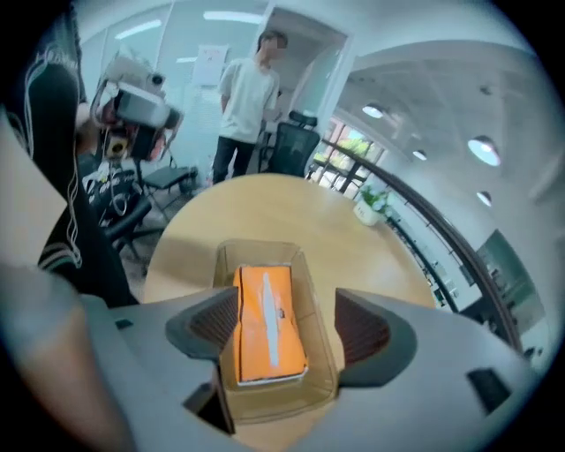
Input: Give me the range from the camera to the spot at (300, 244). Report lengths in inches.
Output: approx. 13.4 in
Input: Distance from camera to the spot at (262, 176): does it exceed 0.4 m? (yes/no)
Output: yes
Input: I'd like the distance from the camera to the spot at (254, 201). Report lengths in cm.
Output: approx. 42.2 cm
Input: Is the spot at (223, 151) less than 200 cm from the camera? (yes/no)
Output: yes
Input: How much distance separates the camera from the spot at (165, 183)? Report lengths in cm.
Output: approx. 87.4 cm
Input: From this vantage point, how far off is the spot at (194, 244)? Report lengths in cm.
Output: approx. 25.1 cm
